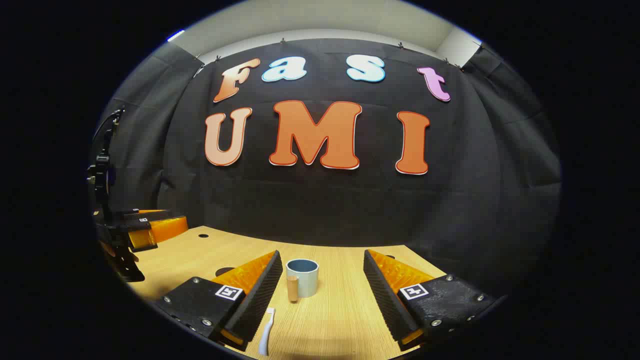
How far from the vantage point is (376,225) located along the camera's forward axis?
1.973ft

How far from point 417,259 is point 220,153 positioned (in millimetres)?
915

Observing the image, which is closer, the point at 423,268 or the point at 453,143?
the point at 423,268

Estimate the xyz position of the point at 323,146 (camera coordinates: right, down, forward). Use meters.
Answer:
(0.008, -0.148, 0.538)

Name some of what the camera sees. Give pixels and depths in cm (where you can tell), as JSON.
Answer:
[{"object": "cup", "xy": [302, 278], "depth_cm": 27.1}, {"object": "toothbrush", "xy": [266, 332]}]

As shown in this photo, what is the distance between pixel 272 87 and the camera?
0.512 m

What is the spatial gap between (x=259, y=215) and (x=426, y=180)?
0.701 meters

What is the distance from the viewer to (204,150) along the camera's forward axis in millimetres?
575

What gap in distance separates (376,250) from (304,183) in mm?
424

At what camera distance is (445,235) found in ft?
1.795

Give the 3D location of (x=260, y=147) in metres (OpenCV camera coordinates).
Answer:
(-0.228, -0.158, 0.553)

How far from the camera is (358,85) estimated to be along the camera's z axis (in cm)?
50.1

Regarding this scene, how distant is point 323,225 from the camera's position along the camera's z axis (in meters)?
0.608

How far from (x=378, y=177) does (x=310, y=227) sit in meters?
0.341

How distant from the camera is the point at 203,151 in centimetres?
57.5

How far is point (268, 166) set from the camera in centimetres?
56.8

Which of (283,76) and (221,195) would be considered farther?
(221,195)
